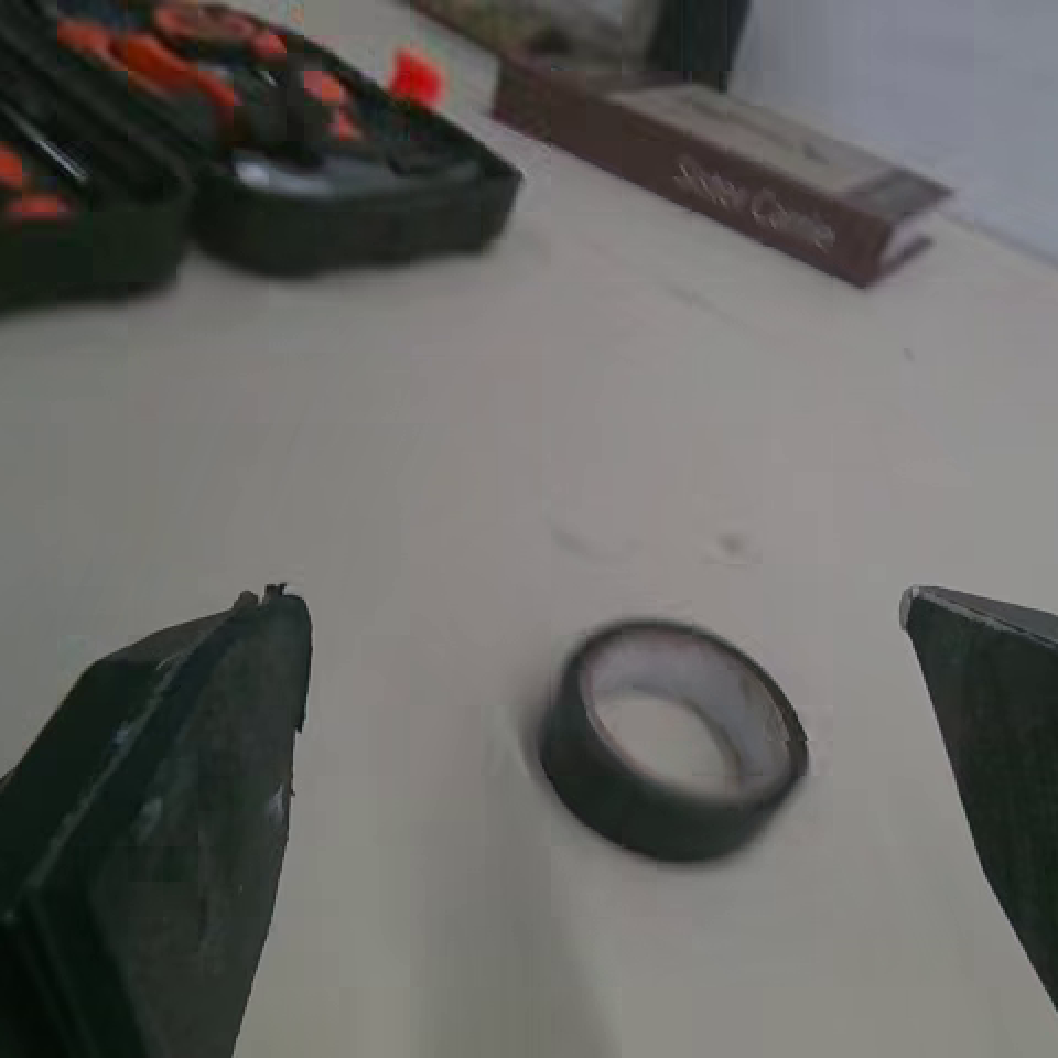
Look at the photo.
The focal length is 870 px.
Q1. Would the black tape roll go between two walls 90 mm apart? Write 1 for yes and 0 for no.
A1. 1

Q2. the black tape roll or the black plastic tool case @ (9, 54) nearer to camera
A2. black tape roll

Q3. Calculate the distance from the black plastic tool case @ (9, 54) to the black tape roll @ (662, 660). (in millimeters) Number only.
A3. 355

